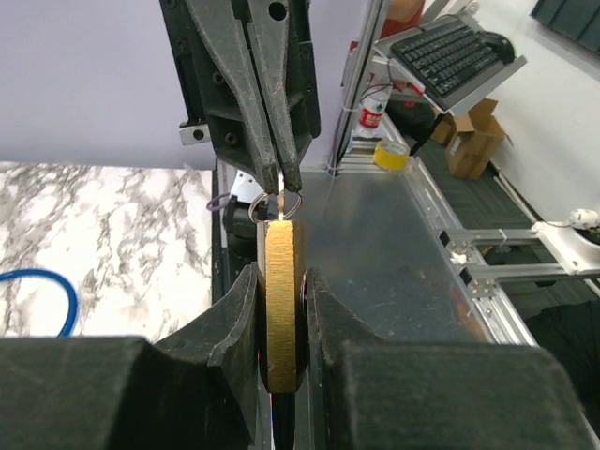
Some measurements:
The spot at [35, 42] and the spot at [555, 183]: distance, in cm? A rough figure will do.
~262 cm
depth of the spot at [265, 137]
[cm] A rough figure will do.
~14 cm
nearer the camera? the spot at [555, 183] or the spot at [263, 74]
The spot at [263, 74]
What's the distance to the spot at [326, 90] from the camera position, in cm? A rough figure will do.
~85 cm
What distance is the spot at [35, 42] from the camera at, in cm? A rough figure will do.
~67 cm
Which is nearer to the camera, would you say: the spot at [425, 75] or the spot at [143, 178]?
The spot at [425, 75]
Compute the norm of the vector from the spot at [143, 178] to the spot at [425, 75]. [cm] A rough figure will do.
~63 cm
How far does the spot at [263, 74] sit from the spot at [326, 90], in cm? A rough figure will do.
~75 cm
